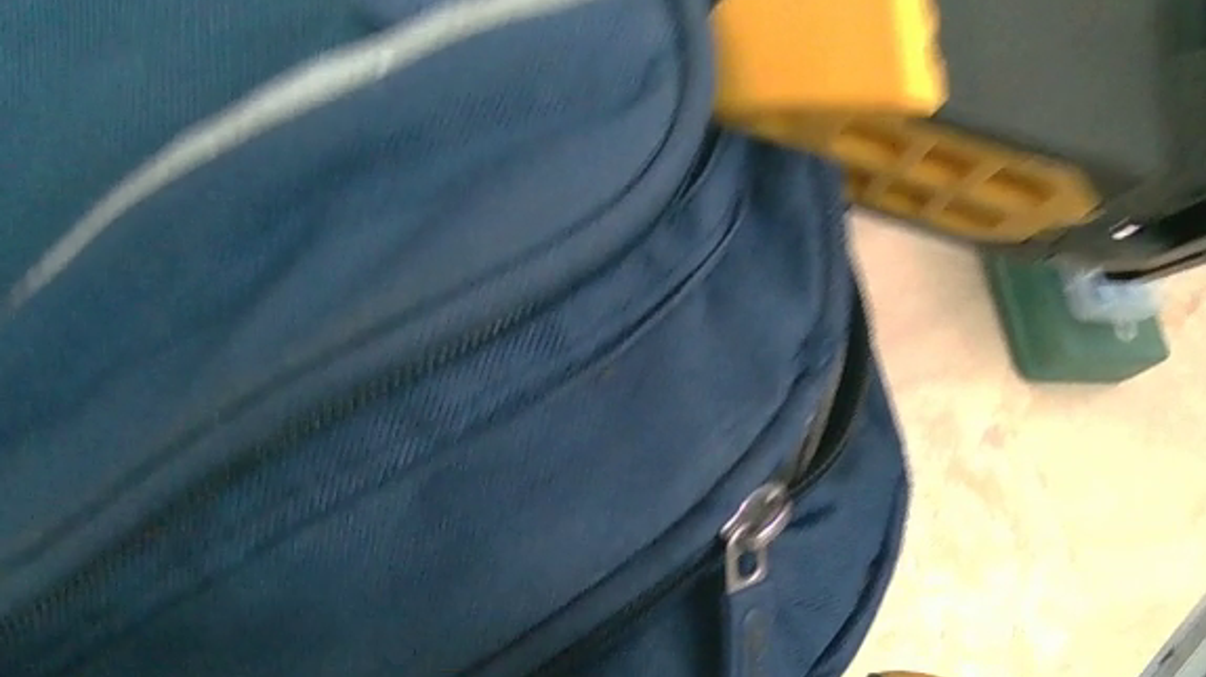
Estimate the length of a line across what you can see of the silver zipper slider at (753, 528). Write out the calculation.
True span ≈ 1.9 cm
Opposite edges: (727, 592), (774, 482)
Span in pixels = √((774 - 727)² + (592 - 482)²) = 120 px
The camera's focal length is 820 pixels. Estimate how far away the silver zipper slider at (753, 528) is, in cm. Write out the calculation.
Distance = focal length · true span / span in pixels = 820 · 1.9 / 120 = 13.0 cm
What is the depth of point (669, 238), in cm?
12.4
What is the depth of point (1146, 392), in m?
0.391
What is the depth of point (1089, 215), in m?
0.123
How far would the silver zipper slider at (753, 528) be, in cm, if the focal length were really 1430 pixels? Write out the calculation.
Distance = focal length · true span / span in pixels = 1430 · 1.9 / 120 = 22.6 cm
